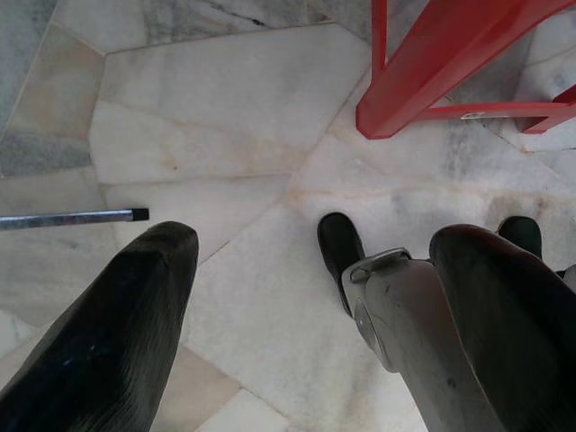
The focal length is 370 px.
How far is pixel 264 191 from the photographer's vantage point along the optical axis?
64.7 centimetres

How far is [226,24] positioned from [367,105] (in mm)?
292

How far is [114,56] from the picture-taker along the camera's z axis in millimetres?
645

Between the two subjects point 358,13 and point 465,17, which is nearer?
point 465,17

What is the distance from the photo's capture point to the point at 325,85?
2.083ft

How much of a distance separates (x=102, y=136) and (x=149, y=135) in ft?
0.282

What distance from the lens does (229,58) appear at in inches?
25.17

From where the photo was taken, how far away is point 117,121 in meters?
0.648

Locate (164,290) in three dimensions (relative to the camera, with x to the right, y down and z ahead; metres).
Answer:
(-0.025, 0.015, 0.072)

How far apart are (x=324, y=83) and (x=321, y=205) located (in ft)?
0.697

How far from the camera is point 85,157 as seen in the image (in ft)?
2.137

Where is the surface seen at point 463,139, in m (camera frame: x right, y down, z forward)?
(0.300, -0.133, 0.632)

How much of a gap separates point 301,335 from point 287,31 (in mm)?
532

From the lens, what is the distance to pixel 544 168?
0.631 m

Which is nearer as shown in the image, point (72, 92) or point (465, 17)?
point (465, 17)

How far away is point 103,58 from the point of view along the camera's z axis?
25.41 inches
